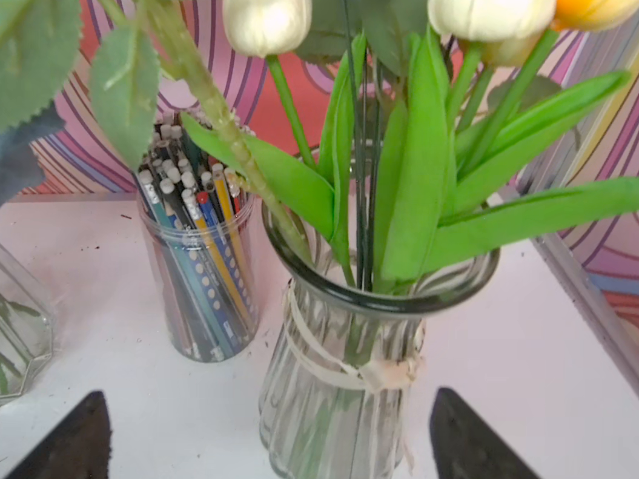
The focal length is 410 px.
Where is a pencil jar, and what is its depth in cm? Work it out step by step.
Location: (195, 269)
Edge pixels: (151, 250), (247, 225)
Size in the image = sqrt((247 - 151)**2 + (250 - 225)**2) = 99 px
Real size ~ 6.8 cm
Distance from the camera = focal length * real size / size in the image = 410 * 6.8 / 99 = 28.2 cm
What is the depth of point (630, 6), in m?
0.113
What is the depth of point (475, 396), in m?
0.332
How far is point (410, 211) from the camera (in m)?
0.156
